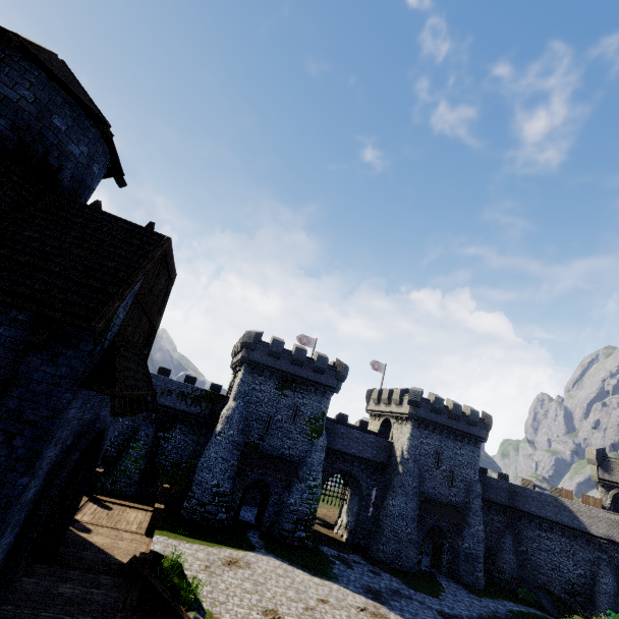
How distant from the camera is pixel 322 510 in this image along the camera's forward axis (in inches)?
1923

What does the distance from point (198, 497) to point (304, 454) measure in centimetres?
1028

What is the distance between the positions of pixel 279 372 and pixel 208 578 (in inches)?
678

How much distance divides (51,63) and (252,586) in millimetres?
25726

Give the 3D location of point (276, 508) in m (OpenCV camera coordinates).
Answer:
(-3.11, 18.49, 30.48)

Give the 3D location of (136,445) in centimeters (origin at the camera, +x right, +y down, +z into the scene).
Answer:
(-1580, 1242, 2963)

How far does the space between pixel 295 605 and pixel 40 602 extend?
16220 millimetres

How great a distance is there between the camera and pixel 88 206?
8.61 meters

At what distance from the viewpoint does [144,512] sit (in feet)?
47.5

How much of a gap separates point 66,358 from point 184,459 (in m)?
29.8

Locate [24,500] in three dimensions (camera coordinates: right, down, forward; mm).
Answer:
(-5262, 3527, 5966)

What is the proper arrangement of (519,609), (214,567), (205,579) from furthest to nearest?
(519,609), (214,567), (205,579)

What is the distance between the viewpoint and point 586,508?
3562 cm

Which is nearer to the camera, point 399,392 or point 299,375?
point 299,375

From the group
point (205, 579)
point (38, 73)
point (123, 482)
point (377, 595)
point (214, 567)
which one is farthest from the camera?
point (123, 482)

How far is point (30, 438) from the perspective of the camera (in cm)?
579

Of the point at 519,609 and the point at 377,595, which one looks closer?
the point at 377,595

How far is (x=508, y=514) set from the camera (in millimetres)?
39581

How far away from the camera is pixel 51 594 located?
25.5 ft

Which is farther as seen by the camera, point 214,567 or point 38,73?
point 214,567

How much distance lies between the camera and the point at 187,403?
32.4 meters

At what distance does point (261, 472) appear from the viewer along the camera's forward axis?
98.0ft

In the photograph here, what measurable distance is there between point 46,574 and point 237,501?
23439mm
